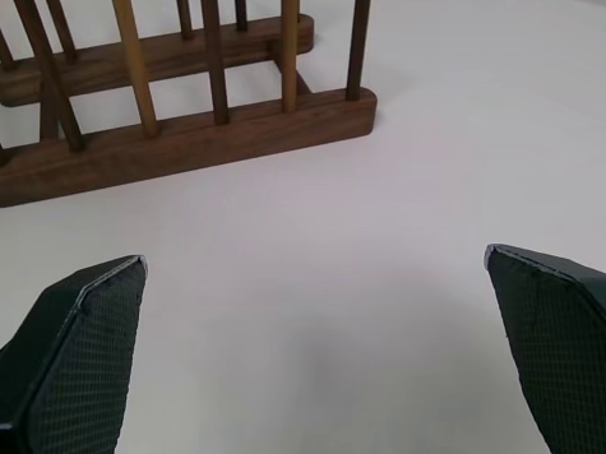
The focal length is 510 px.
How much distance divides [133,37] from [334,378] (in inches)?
6.46

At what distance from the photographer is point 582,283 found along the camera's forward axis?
77 mm

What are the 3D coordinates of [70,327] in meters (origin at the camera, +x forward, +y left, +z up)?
(0.066, 0.031, -0.014)

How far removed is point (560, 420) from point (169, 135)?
0.219 meters

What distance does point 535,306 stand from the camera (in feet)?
0.285

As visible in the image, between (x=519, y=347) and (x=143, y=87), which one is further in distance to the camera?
(x=143, y=87)

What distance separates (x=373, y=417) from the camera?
17.0 centimetres

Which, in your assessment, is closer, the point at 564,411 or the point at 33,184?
the point at 564,411

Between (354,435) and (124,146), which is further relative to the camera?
(124,146)

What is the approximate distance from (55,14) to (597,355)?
1.048ft

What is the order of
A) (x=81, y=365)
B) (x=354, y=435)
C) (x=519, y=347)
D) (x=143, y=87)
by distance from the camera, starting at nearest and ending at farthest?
(x=81, y=365) < (x=519, y=347) < (x=354, y=435) < (x=143, y=87)

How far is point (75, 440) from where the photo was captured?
0.065 m

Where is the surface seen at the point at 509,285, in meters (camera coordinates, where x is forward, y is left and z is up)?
(0.096, -0.039, -0.011)

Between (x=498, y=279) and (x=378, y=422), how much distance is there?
0.289 feet

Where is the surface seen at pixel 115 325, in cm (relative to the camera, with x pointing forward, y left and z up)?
(8.2, 3.2, -1.7)

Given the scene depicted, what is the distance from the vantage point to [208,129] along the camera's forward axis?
10.20 inches

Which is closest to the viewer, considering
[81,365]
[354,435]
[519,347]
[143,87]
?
[81,365]

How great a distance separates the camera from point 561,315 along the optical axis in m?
0.079

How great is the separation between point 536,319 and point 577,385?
0.014 m

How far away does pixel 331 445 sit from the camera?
16.5 cm

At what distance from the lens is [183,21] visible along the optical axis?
32.1 centimetres

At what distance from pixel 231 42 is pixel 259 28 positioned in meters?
0.024

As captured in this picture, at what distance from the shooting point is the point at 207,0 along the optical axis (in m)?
0.208
